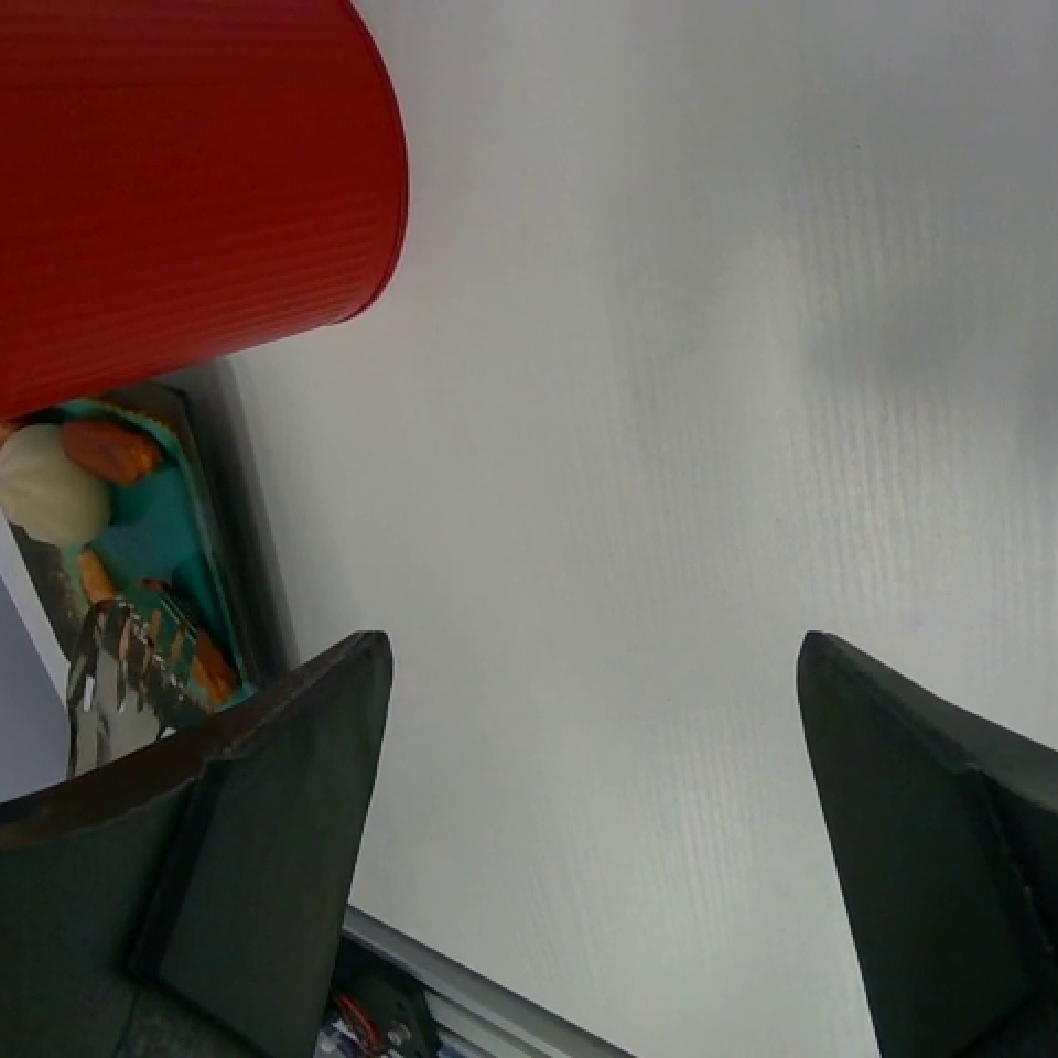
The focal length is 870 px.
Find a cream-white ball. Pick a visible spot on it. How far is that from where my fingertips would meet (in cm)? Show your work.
Where the fingertips would meet: at (591, 651), depth ≈ 14.9 cm
Cream-white ball: at (51, 497), depth ≈ 38.9 cm
Ahead = object depth - fingertip depth = 38.9 - 14.9 = 24.0 cm
Right of the fingertips ≈ -24.9 cm
Down from the fingertips ≈ -3.8 cm
Total distance = sqrt(ahead^2 + right^2 + down^2) = sqrt(24.0^2 + (-24.9)^2 + (-3.8)^2) = 34.8 cm
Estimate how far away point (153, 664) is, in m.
0.432
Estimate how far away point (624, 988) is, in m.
0.345
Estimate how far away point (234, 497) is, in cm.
35.6
